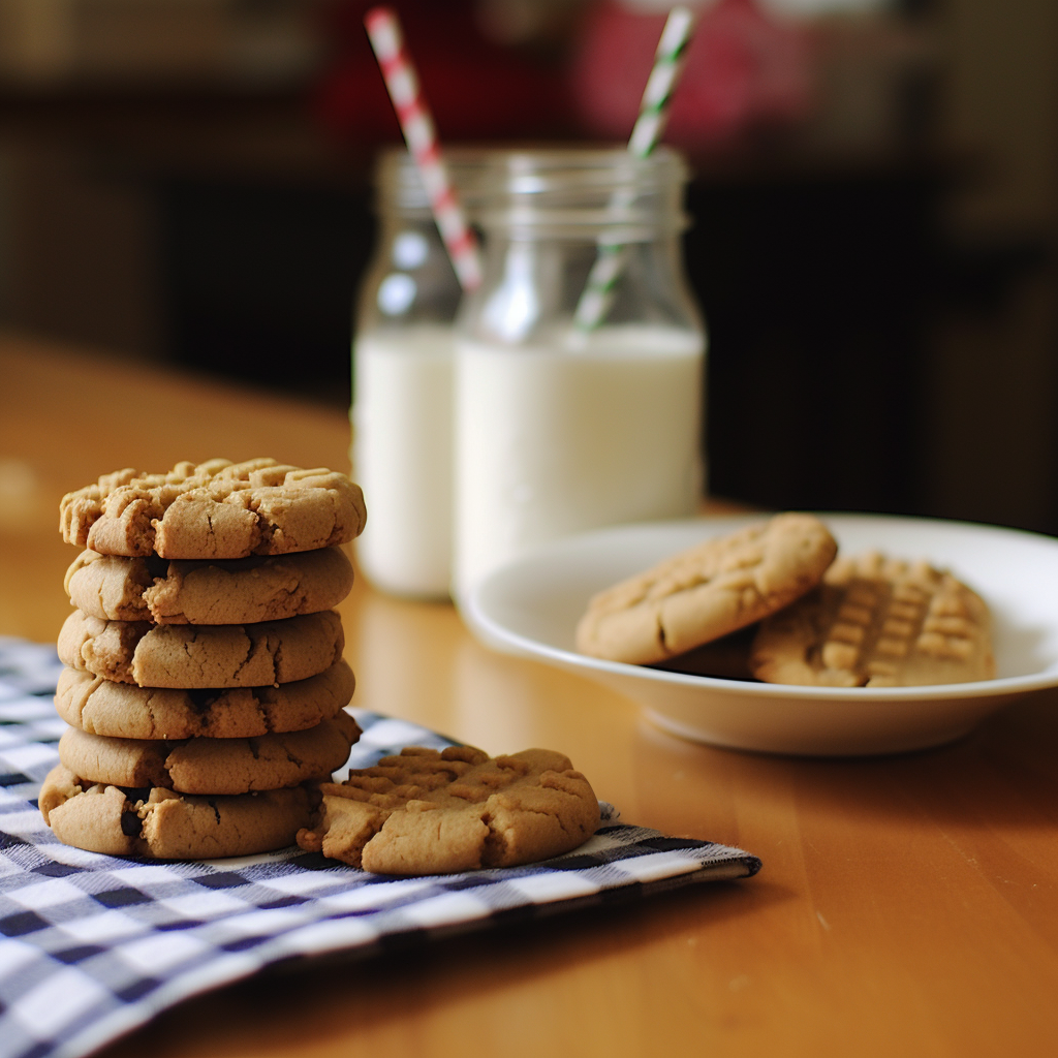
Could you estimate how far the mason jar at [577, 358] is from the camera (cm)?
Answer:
65.2 cm.
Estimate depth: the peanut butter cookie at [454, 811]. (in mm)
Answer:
477 mm.
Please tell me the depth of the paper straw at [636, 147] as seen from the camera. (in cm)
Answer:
66.2 cm.
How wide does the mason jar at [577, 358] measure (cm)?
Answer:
7.6 cm.
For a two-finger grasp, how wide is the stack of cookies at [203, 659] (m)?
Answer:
0.066 m.
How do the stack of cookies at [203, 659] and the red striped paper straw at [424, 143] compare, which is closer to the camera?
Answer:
The stack of cookies.
